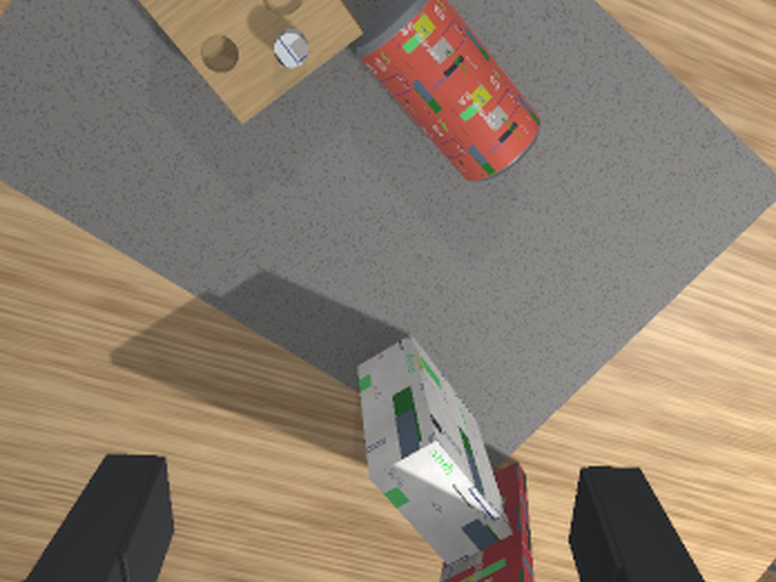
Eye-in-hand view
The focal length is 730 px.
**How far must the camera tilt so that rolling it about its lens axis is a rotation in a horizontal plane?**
~30 degrees

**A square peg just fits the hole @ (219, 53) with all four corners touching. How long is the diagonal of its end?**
~23 mm

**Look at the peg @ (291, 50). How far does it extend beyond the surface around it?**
~17 mm

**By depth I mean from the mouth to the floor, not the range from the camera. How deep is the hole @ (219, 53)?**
~10 mm

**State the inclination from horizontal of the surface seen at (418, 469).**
~0 degrees

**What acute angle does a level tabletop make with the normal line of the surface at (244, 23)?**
~90 degrees

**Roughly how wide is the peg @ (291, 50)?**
~20 mm

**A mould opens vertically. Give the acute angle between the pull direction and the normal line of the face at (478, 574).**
~63 degrees

